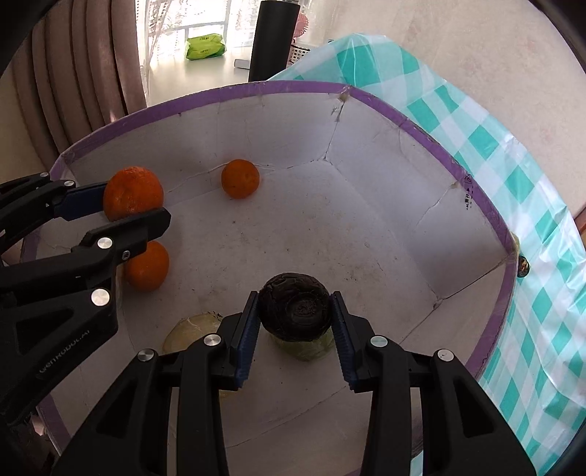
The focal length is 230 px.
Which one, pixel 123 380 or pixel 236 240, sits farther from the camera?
pixel 236 240

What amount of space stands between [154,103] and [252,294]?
0.428m

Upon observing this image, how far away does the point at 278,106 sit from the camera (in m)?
0.199

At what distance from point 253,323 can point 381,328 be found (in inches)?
5.61

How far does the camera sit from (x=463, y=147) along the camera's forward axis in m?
0.306

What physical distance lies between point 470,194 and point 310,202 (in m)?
0.173

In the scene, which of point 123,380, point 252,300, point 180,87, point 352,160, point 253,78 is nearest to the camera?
point 123,380

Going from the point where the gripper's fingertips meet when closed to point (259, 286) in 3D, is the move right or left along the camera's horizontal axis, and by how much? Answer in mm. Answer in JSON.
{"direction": "left", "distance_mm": 32}

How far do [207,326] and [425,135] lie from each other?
25.1 cm

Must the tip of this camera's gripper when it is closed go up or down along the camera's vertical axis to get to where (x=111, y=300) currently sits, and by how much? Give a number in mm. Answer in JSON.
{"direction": "up", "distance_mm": 18}

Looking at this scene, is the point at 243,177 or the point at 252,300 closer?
the point at 252,300

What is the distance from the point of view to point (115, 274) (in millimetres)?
70

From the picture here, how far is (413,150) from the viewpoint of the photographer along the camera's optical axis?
193mm

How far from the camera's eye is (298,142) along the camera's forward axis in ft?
0.828

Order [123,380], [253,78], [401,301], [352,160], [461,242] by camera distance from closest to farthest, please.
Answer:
[123,380] → [461,242] → [401,301] → [352,160] → [253,78]

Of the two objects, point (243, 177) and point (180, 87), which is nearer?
point (243, 177)

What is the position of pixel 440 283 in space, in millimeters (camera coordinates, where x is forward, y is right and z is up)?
(206, 158, -44)

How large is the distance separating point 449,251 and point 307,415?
201 millimetres

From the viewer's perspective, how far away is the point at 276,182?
0.862 feet

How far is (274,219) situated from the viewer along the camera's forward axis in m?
0.235

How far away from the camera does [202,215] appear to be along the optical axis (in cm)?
22.4

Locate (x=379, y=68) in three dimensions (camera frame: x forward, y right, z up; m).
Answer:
(0.217, 0.112, 0.231)

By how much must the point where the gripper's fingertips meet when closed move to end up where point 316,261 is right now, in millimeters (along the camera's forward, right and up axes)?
(88, 20, 19)

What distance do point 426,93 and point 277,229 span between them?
36.5 cm

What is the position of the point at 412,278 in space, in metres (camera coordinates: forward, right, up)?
(0.222, 0.128, -0.039)

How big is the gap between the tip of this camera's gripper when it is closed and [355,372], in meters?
0.066

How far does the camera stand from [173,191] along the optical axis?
214 mm
